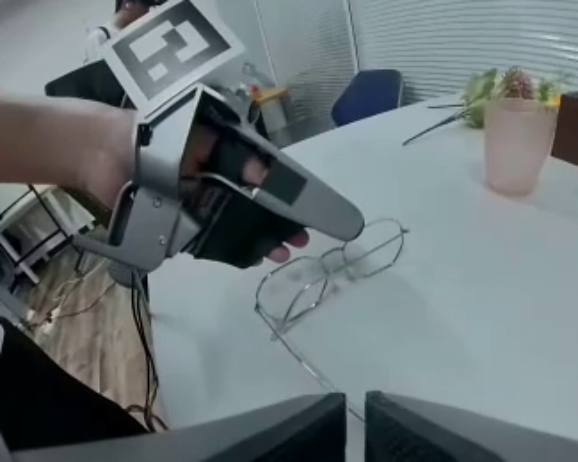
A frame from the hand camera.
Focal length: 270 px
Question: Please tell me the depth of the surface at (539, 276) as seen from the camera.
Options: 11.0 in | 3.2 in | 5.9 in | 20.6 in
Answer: 5.9 in

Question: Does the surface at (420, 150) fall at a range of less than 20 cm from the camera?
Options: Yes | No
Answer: No

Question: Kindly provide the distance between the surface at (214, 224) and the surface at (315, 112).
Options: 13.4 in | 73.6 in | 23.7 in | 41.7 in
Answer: 73.6 in

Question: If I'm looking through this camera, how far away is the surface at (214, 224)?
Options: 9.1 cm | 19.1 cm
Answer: 19.1 cm

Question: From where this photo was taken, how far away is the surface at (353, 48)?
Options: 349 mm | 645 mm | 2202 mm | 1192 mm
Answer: 1192 mm

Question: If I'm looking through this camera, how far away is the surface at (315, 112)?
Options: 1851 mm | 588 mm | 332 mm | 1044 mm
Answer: 1851 mm

